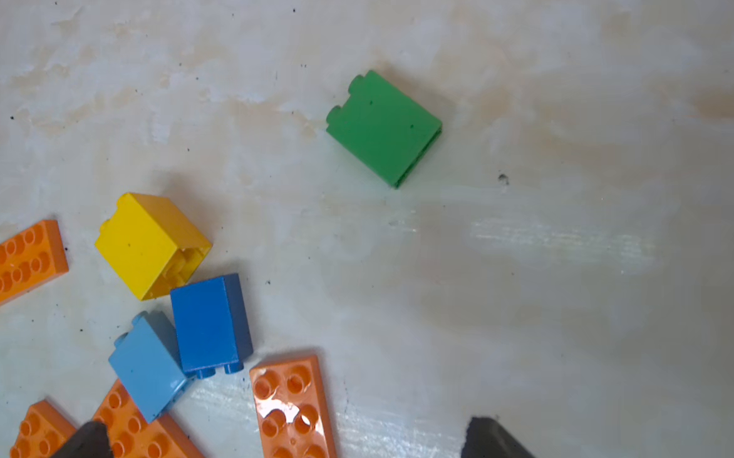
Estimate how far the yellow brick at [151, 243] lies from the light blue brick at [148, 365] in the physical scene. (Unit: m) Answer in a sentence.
A straight line from the light blue brick at [148, 365] to the yellow brick at [151, 243] would be 0.061 metres long.

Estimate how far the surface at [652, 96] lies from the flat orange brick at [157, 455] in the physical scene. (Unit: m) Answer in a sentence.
A straight line from the flat orange brick at [157, 455] to the surface at [652, 96] would be 0.263 metres long.

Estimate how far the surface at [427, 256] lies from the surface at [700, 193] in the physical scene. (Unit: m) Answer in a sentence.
A straight line from the surface at [700, 193] to the surface at [427, 256] would be 0.098 metres long.

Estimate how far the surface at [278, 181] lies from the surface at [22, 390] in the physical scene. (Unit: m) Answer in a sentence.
A straight line from the surface at [22, 390] to the surface at [278, 181] would be 0.204 metres long.

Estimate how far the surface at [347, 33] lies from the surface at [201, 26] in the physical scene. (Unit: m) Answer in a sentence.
A straight line from the surface at [201, 26] to the surface at [347, 33] would be 0.083 metres long.

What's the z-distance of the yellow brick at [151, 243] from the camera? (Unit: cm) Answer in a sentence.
From the viewpoint of this photo, the yellow brick at [151, 243] is 18.1 centimetres away.

